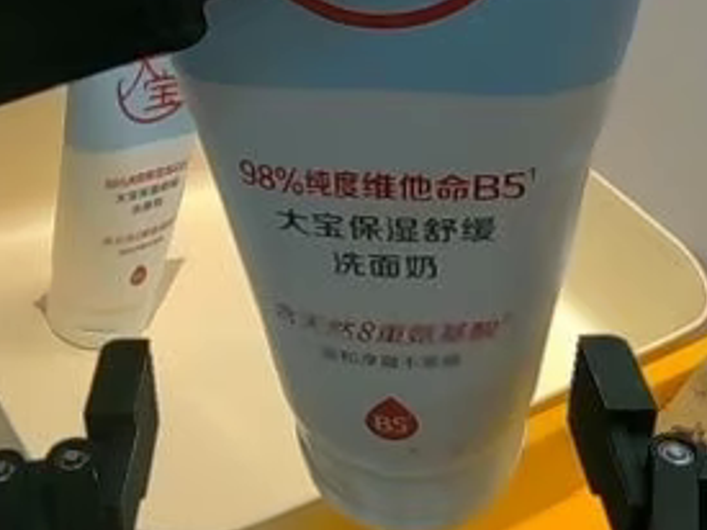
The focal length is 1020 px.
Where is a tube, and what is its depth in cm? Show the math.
Position in the image: (129, 137)
Endpoints: (56, 195), (179, 208)
Span in pixels = √((179 − 56)² + (208 − 195)²) = 124 px
True span ≈ 5.3 cm
Depth = focal length × true span / span in pixels = 1020 × 5.3 / 124 = 43.6 cm
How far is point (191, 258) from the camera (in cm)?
52.8
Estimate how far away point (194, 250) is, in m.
0.534
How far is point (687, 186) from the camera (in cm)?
50.5
